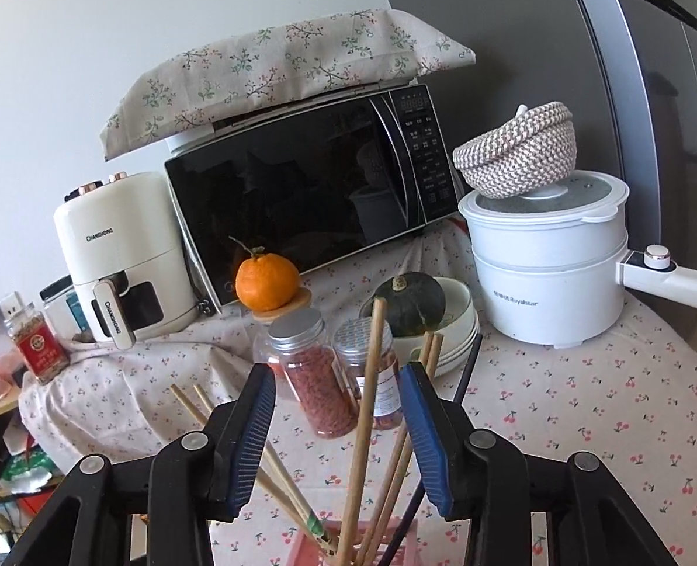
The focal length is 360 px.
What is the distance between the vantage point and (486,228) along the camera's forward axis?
0.391 m

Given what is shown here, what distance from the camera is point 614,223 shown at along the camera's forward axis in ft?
1.035

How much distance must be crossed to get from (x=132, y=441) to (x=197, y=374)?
0.202 m

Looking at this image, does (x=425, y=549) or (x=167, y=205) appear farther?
(x=167, y=205)

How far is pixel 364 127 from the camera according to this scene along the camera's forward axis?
0.527m

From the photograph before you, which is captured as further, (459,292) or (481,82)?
(481,82)

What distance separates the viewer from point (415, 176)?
1.880 ft

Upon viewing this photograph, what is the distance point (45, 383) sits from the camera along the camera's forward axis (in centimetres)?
49.3

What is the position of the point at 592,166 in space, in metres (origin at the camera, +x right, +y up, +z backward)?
(0.410, 0.195, -0.481)

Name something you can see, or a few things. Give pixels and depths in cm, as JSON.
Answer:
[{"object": "microwave", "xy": [302, 196], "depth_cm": 53.3}, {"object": "cherry-print tablecloth", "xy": [600, 441], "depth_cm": 26.0}, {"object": "air fryer", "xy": [120, 266], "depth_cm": 50.9}, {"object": "bowl", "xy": [458, 318], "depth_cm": 40.3}, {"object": "white electric pot", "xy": [547, 266], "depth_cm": 35.2}]

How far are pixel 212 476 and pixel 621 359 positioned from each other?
17.73 inches

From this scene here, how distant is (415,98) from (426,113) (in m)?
0.031

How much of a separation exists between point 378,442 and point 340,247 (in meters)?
0.319

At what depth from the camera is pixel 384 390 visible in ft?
1.176

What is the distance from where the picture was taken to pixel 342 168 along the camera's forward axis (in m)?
0.539

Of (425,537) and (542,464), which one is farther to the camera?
(425,537)

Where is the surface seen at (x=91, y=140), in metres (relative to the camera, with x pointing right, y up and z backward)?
(-0.612, 0.341, -0.650)

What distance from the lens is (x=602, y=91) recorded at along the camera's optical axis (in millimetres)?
393
